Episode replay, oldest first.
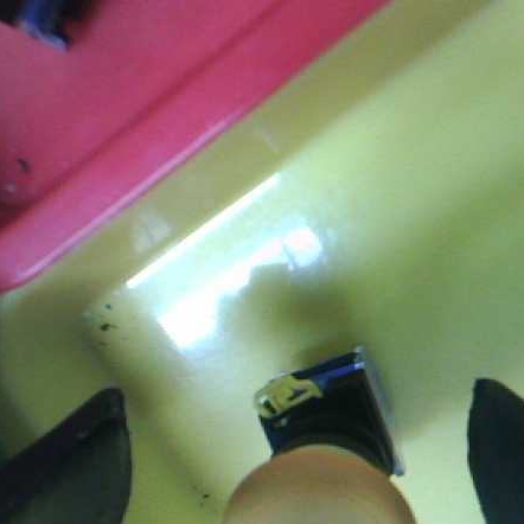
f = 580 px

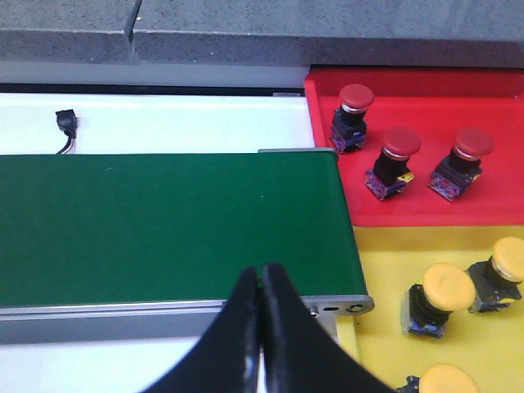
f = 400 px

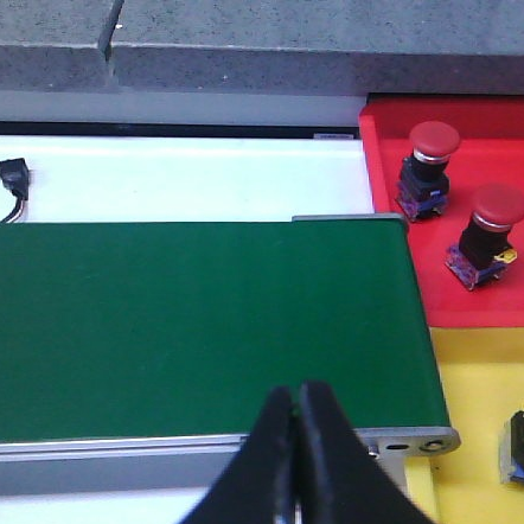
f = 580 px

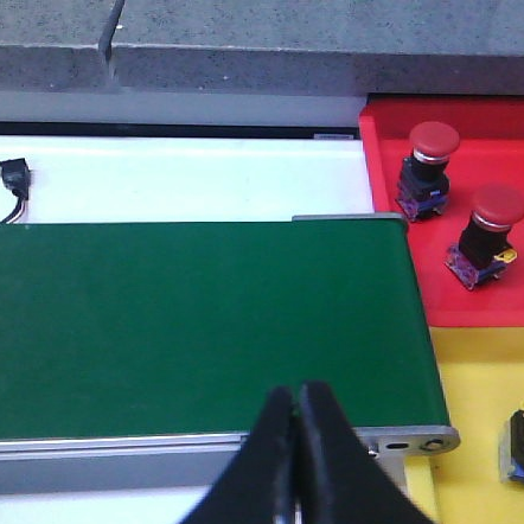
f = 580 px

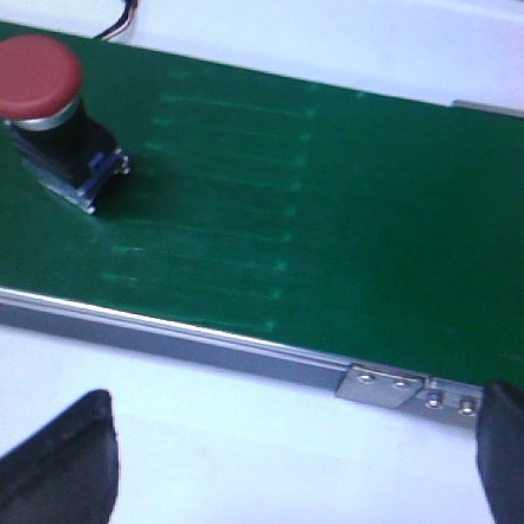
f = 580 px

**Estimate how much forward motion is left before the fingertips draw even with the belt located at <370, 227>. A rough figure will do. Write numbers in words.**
seventeen centimetres

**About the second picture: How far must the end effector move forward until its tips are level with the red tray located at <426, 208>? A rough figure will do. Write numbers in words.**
thirty centimetres

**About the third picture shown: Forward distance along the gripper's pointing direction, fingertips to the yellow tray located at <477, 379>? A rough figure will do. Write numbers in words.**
twenty-five centimetres

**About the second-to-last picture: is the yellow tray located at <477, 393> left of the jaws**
no

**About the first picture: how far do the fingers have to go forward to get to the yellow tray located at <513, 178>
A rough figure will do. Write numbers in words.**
seven centimetres

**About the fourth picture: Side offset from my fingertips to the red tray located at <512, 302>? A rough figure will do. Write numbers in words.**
sixteen centimetres to the right

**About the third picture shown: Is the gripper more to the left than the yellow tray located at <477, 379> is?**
yes

